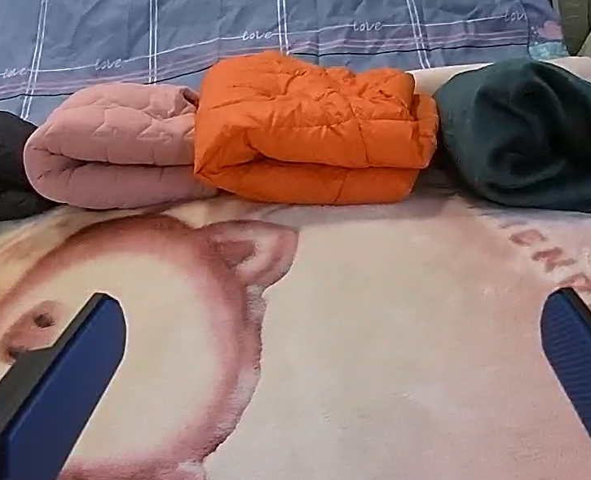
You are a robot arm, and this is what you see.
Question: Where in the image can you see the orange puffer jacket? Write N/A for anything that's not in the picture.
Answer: [316, 132]

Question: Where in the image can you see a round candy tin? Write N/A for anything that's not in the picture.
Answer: N/A

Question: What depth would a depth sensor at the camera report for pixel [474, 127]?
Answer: 43.3 cm

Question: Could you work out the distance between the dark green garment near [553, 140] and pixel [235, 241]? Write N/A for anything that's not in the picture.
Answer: 31.4 cm

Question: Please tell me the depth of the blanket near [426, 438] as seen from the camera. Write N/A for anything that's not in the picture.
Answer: 27.3 cm

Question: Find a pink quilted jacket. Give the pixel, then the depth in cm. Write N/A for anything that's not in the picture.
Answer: [116, 148], 48.5 cm

